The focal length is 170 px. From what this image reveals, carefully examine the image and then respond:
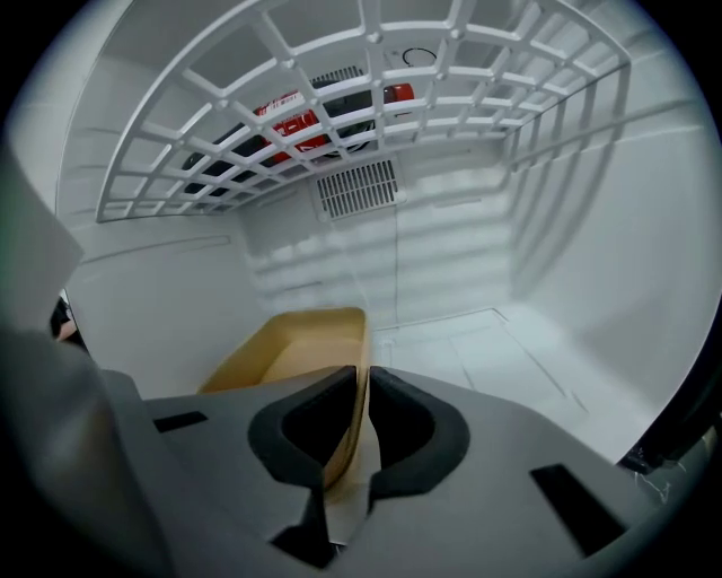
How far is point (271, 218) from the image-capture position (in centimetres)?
20.0

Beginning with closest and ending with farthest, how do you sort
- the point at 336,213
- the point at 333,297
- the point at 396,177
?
1. the point at 396,177
2. the point at 336,213
3. the point at 333,297

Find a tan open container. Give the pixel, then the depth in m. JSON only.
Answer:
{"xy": [287, 346], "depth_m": 0.186}

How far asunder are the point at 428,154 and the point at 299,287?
227mm

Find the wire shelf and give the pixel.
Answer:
[337, 102]

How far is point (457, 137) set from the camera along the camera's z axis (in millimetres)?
115

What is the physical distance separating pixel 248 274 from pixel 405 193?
23.1 centimetres

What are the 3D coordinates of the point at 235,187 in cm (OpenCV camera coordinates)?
(-11.5, -9.1, 12.5)

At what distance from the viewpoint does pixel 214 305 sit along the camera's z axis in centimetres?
16.2

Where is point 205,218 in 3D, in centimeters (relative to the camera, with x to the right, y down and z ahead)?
(-18.0, -7.9, 15.3)

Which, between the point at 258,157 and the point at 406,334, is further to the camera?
the point at 406,334

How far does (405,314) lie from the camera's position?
0.22 meters

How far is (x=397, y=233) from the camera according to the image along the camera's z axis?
0.19 meters

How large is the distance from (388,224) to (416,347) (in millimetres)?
150

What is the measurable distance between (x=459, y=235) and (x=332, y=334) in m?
0.18

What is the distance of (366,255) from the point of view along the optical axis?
203 mm

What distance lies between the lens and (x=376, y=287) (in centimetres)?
21.4

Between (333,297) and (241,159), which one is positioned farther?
(333,297)

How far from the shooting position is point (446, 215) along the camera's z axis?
176mm
